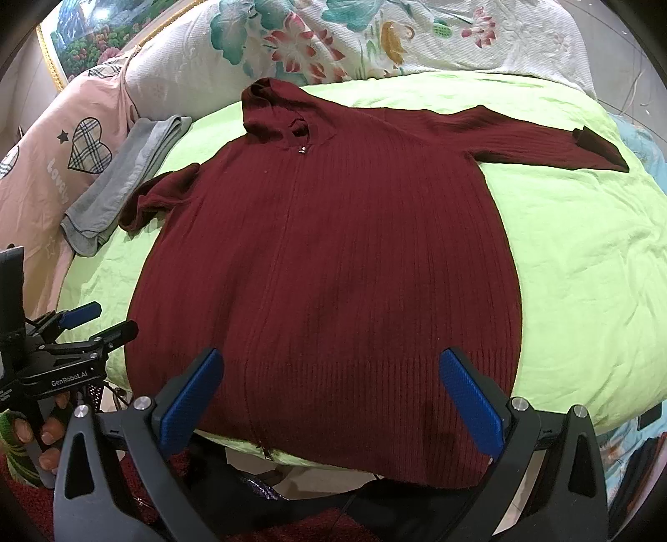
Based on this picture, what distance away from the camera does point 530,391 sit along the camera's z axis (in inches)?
4.77

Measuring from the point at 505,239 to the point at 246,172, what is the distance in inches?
15.10

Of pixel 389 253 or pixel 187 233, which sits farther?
pixel 187 233

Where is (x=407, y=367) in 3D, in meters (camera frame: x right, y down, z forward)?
(0.051, 0.061, 0.157)

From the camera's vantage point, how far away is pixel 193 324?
0.25 metres

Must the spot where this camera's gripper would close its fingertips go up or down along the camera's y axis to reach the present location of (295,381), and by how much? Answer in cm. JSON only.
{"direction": "down", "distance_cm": 4.4}

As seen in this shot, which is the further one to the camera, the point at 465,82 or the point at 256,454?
the point at 465,82

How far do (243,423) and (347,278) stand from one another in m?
0.16

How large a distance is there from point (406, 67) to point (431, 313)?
614 millimetres

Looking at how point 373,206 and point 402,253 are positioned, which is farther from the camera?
point 373,206

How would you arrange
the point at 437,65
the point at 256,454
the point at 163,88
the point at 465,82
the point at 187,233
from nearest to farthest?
the point at 256,454, the point at 187,233, the point at 465,82, the point at 437,65, the point at 163,88

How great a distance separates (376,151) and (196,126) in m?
0.60

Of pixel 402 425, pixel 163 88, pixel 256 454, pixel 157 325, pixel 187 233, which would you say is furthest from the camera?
pixel 163 88

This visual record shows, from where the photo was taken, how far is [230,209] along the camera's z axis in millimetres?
340

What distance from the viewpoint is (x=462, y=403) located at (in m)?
0.08

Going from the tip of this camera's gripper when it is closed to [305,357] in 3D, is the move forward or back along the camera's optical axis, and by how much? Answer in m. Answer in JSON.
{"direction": "forward", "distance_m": 0.063}

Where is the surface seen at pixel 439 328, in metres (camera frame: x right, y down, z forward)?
(0.074, 0.037, 0.161)

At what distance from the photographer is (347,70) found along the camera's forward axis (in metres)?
0.49

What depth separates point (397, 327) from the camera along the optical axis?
0.18 meters

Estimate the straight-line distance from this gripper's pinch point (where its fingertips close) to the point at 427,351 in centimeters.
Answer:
7.0

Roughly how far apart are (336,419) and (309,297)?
10.8cm

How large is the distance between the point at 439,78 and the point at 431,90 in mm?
90

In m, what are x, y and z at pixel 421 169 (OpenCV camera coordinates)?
(0.109, -0.126, 0.275)

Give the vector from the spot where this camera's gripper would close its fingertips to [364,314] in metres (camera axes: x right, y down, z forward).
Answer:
(0.025, -0.006, 0.067)

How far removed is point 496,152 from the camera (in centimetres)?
24.8

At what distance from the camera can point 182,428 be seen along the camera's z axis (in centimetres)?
6.5

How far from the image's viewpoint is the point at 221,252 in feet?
0.97
